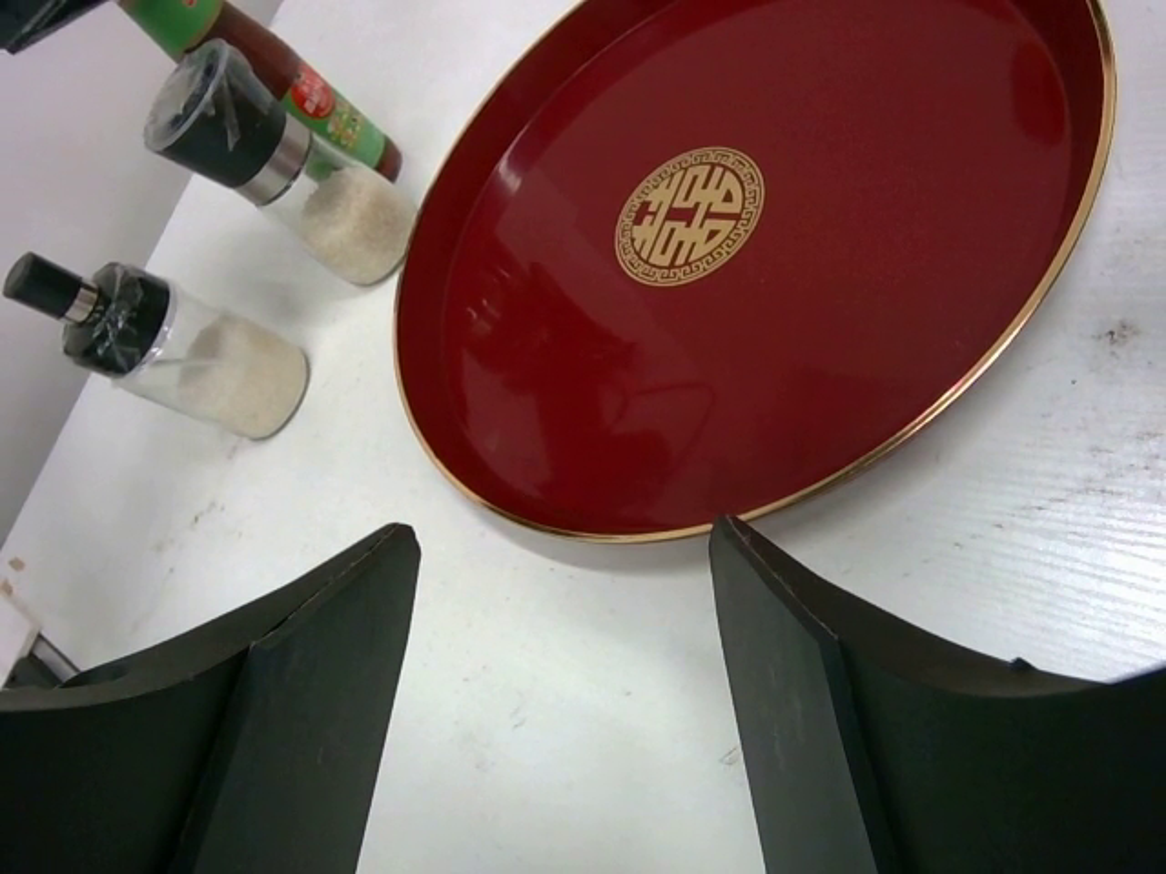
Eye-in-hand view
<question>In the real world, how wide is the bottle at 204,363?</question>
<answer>About 0.06 m</answer>
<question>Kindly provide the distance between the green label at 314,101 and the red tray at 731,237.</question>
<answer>About 0.27 m</answer>
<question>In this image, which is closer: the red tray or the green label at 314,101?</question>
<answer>The red tray</answer>
